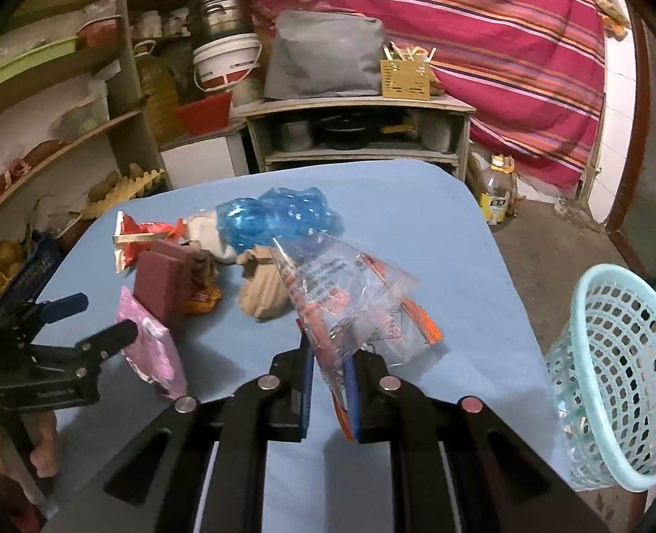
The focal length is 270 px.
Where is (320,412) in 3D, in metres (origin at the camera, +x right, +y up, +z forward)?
(-0.005, -0.093, 0.153)

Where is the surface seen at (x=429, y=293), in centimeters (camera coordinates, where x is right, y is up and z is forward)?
(8.5, -2.2, 21.3)

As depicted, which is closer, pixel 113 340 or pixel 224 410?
pixel 224 410

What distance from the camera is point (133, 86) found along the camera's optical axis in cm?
58.7

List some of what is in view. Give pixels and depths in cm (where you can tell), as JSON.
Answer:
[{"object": "blue table", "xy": [433, 233], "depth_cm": 27.0}, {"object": "clear plastic wrapper", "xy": [360, 302]}, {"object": "striped cloth", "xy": [499, 55]}, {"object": "pale blue mesh basket", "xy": [616, 372]}]

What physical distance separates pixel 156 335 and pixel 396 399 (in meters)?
0.146

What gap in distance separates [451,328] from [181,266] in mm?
212

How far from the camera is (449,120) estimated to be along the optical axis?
0.722 metres

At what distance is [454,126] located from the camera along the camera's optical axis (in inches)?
28.56

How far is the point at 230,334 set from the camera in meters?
0.204

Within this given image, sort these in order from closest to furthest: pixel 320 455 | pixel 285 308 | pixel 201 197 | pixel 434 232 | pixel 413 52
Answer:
pixel 320 455, pixel 285 308, pixel 434 232, pixel 201 197, pixel 413 52

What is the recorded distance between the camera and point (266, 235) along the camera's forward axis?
0.233 meters

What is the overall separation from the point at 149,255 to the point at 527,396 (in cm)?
30.4

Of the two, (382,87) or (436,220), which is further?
(382,87)

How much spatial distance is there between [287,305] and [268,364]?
0.182 ft

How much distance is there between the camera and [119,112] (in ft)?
2.078

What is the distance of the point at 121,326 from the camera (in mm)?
144

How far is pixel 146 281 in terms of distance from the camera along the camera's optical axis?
0.586 feet
